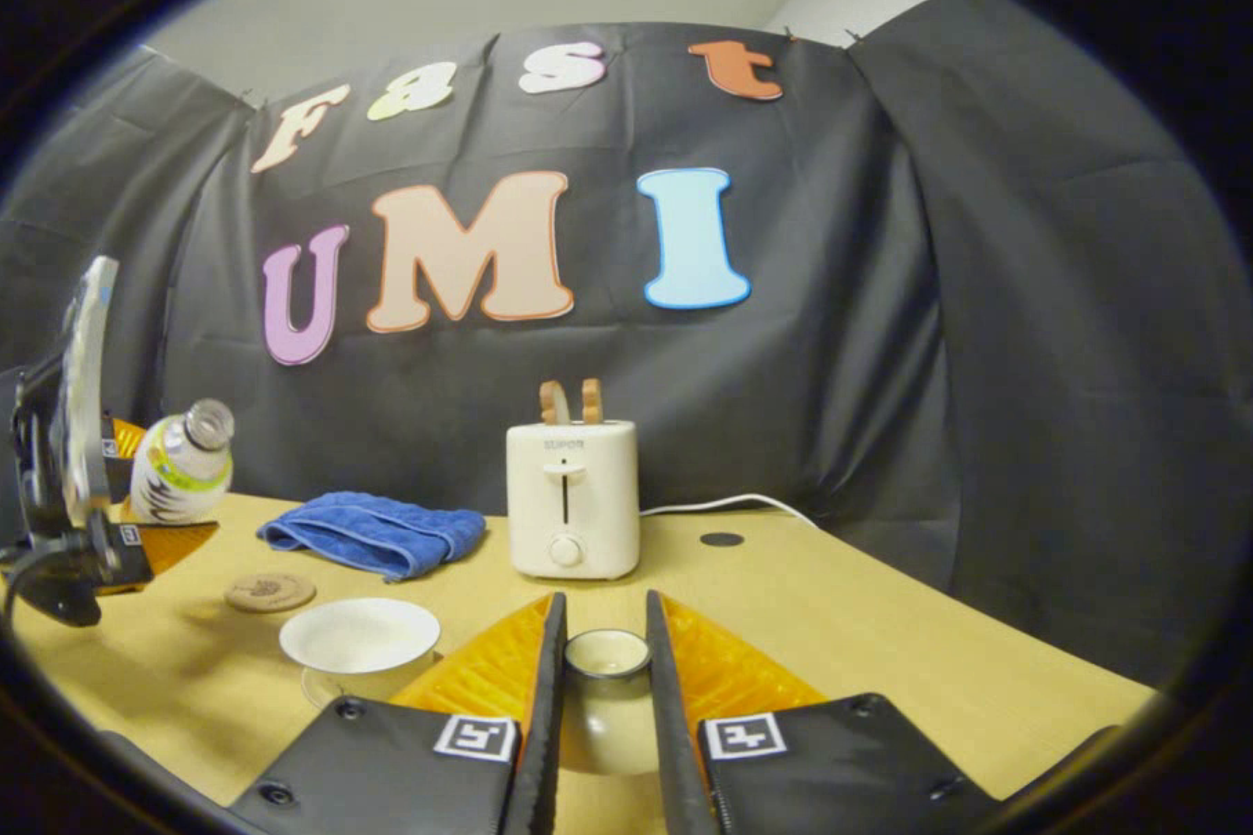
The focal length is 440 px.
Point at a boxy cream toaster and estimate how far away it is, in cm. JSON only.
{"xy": [571, 498], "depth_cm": 40.1}
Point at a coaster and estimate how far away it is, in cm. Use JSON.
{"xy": [269, 591], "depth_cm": 28.8}
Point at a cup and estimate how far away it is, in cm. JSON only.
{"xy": [605, 699], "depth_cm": 9.8}
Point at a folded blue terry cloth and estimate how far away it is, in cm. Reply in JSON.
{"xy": [376, 532], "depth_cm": 42.5}
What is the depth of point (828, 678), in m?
0.195
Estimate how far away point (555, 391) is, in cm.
52.2
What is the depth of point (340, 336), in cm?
69.9
